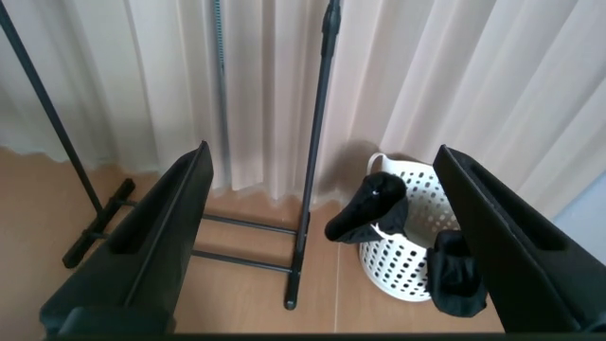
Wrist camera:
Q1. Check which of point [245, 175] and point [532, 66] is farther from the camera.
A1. point [245, 175]

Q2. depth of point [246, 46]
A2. 925mm

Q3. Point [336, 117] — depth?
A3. 1031mm

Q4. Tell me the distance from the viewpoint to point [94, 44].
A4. 986mm

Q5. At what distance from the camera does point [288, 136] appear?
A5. 1134mm

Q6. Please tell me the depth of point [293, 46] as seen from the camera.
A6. 915mm

